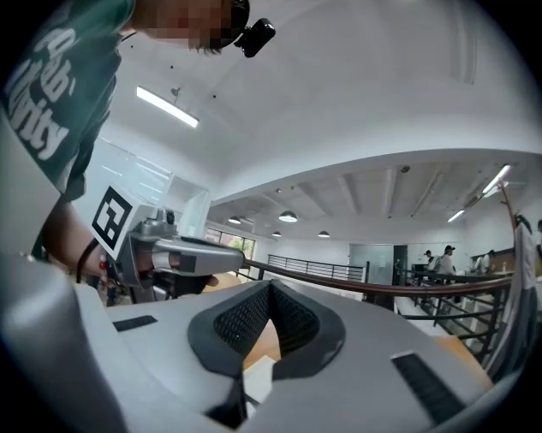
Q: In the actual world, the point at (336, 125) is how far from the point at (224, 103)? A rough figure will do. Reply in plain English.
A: ~7 ft
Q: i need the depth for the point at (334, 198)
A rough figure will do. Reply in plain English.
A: Its depth is about 16 ft.
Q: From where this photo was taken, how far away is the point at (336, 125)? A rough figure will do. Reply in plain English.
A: 5 ft or so.
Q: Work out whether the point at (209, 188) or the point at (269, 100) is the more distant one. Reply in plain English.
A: The point at (209, 188) is farther.
